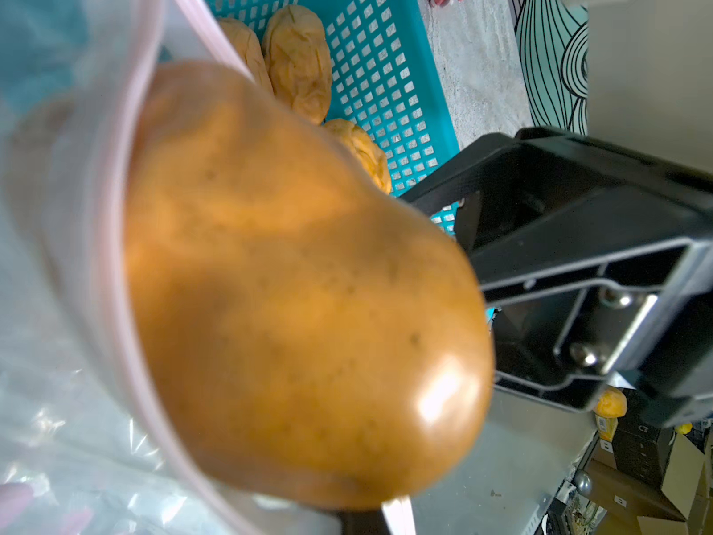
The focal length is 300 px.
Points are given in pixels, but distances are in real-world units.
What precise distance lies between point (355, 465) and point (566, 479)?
2.894 feet

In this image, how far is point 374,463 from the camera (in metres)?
0.065

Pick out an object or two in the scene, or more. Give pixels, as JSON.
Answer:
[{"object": "clear zipper bag", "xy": [5, 278]}, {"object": "smooth orange-brown potato", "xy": [292, 287]}]

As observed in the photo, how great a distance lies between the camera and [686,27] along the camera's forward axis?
0.265ft

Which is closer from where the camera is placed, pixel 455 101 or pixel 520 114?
pixel 455 101

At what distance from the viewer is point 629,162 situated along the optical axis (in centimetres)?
10.2

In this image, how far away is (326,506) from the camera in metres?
0.066

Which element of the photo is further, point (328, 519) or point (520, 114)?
point (520, 114)

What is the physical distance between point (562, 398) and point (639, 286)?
0.045m

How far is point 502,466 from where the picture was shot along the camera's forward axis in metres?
0.542

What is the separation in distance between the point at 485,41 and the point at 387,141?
0.293m

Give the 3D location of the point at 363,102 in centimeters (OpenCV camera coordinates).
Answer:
(0.6, -15.1, 29.8)

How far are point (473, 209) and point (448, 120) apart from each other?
16.8 cm

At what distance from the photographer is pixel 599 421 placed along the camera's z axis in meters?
0.765

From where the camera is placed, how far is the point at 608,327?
0.292 ft

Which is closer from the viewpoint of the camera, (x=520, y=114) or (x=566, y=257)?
(x=566, y=257)

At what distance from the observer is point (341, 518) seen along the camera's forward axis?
65 millimetres

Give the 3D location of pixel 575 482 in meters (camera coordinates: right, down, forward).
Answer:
(0.492, 0.456, 0.706)
